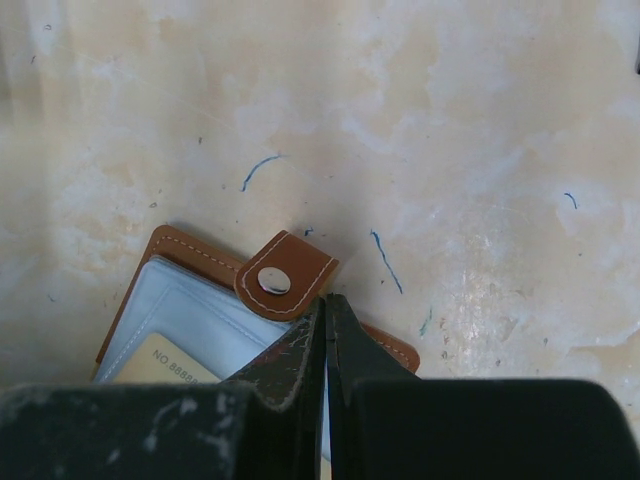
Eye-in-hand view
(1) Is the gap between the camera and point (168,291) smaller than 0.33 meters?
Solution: yes
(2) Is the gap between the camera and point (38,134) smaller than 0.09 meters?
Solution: no
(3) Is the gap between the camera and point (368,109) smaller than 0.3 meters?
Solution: yes
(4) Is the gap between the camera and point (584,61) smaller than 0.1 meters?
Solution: no
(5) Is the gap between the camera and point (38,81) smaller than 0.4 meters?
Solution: yes
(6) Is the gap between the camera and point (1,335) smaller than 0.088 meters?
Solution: no
